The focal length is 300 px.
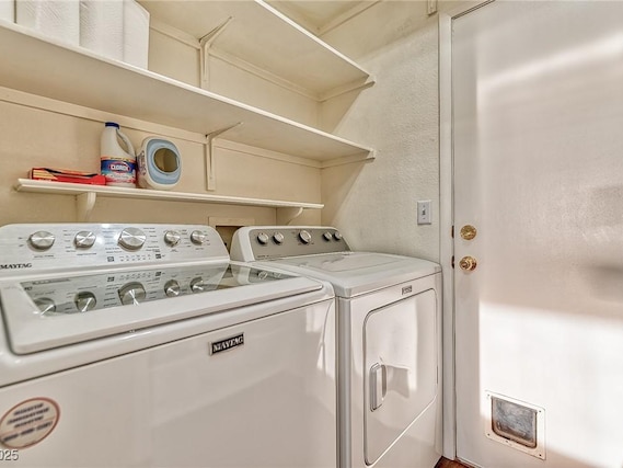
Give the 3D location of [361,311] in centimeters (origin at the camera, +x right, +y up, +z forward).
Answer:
(17, -27, 105)

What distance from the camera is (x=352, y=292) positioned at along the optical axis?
101cm

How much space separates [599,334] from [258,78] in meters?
2.09

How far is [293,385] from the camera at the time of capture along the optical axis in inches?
33.6

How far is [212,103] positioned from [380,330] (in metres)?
1.11

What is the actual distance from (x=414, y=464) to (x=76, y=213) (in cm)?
178

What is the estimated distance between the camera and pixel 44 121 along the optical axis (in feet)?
3.67

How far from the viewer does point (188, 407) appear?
638 mm

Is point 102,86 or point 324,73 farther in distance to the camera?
point 324,73

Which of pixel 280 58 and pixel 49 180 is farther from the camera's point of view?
pixel 280 58

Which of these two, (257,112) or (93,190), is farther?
(257,112)

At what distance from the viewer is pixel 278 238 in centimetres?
156

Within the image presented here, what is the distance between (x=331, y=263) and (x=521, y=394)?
41.8 inches

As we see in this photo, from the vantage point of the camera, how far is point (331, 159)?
6.97 feet

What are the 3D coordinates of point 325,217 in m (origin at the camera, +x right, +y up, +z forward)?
(0.10, 0.12, 2.19)

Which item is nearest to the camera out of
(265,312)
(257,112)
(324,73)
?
(265,312)

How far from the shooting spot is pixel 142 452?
1.88 feet

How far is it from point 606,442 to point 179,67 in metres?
2.47

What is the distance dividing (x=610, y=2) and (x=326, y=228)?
1.55 m

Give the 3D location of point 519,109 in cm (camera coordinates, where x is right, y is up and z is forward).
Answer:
(96, 57, 142)

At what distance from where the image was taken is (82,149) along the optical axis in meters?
1.21

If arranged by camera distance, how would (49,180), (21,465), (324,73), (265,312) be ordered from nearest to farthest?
(21,465), (265,312), (49,180), (324,73)

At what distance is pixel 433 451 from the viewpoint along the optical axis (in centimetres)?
151
